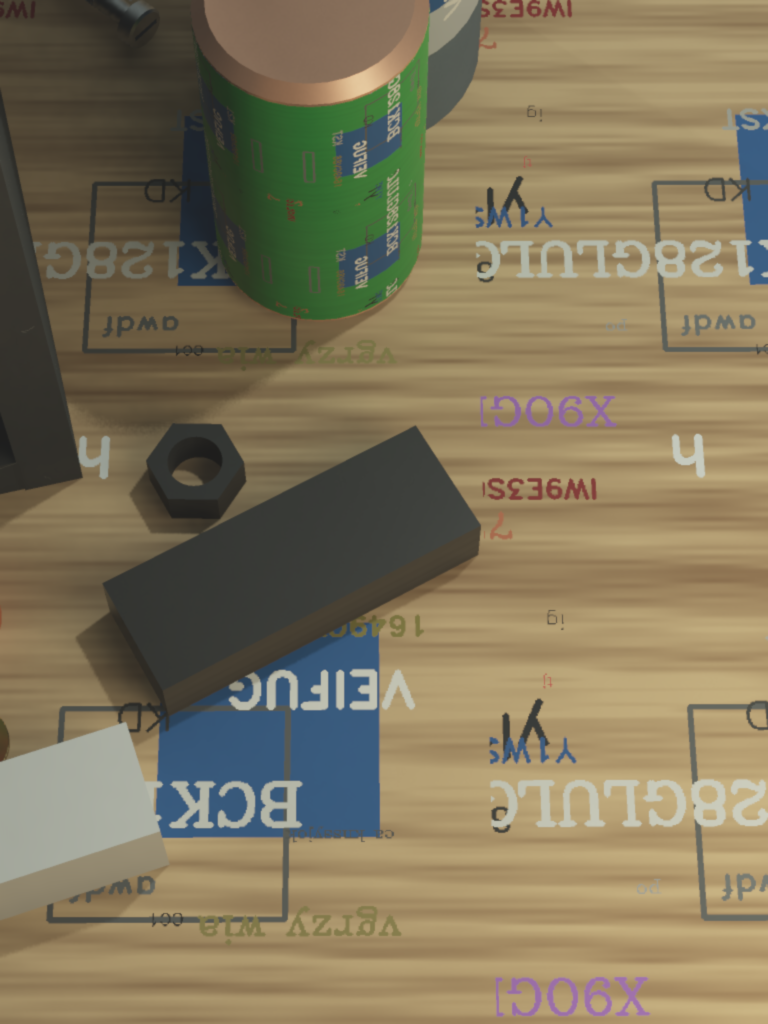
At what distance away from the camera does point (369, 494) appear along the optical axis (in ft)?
2.17

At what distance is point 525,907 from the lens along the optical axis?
628mm

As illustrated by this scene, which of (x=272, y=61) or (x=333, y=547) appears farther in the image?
(x=333, y=547)

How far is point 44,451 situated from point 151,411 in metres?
0.04

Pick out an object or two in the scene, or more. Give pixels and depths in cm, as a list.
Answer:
- can [315, 147]: 62.1 cm

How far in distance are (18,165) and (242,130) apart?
0.14 metres

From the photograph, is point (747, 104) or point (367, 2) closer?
point (367, 2)

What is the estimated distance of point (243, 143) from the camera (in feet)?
2.07

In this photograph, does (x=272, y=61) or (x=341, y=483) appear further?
(x=341, y=483)

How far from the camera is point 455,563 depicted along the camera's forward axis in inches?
26.43

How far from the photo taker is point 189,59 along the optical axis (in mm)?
755

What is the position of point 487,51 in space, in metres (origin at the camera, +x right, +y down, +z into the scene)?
(0.035, -0.156, 0.757)

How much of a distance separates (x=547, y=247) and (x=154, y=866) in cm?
23.8

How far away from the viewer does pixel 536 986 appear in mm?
618

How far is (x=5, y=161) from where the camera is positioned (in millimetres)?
592

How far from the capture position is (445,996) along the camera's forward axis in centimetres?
61.7

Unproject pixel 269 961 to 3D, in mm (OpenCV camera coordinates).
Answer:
(-32, 125, 621)

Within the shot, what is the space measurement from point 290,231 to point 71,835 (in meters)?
0.19
